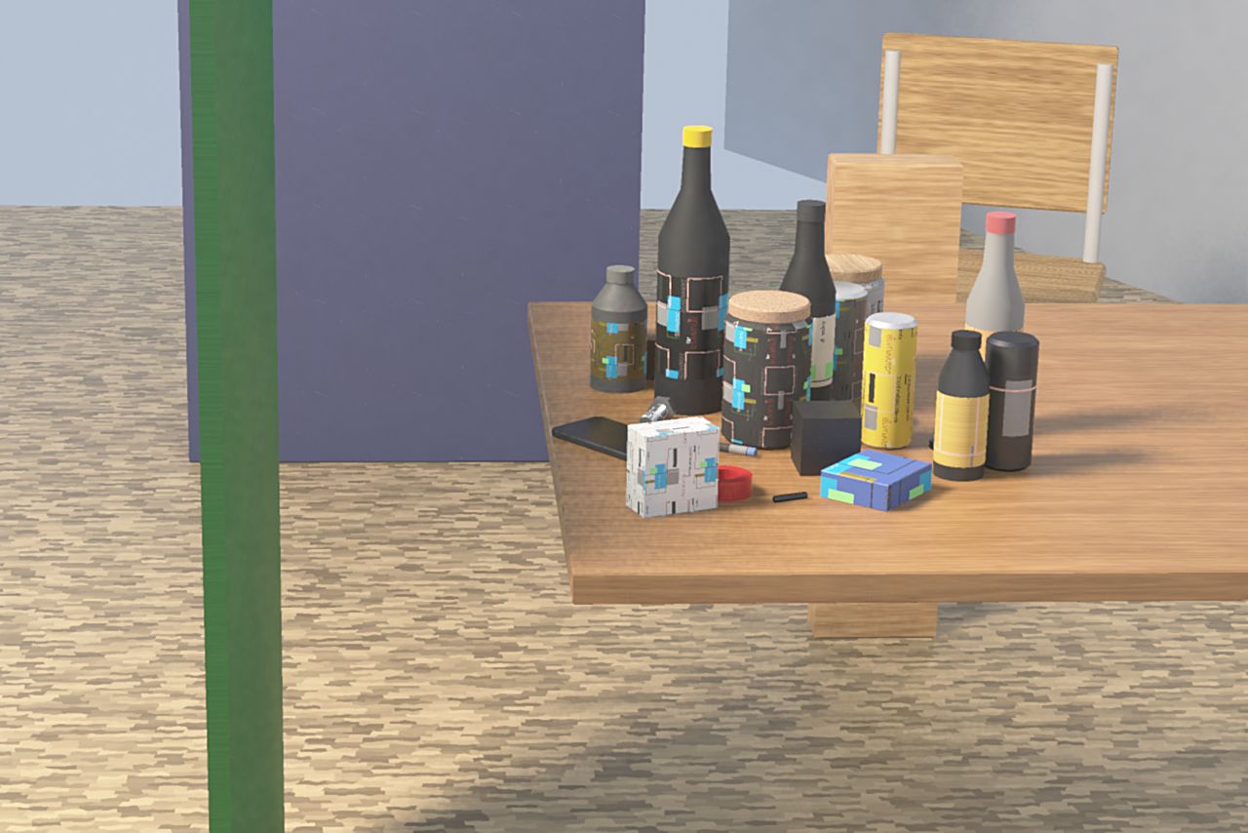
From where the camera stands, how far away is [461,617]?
4.447 metres

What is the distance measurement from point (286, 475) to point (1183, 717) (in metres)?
1.823

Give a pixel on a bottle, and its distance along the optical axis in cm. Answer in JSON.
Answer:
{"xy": [692, 288], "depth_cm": 285.2}

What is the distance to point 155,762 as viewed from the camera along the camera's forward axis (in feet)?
12.731

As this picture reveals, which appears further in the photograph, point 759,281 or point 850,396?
point 759,281

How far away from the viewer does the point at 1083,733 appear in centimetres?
405.5

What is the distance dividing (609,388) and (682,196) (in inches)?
9.56

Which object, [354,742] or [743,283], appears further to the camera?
[743,283]

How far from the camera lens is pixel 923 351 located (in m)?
3.158

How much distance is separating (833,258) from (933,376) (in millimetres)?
177

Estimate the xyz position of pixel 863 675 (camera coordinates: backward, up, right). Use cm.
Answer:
(-425.0, -40.3, 37.2)

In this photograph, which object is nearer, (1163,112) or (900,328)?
(900,328)

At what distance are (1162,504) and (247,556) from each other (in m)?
0.899

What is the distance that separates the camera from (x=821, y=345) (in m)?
2.854

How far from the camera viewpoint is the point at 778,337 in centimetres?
274.3

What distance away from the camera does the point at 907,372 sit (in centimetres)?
276.9

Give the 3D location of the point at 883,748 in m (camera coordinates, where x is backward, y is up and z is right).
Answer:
(-3.984, -0.484, 0.379)

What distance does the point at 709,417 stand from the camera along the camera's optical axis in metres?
2.888
